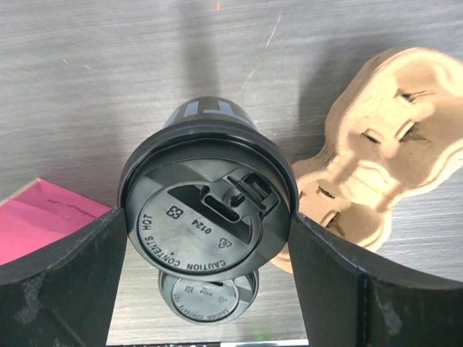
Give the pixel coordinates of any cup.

<204, 217>

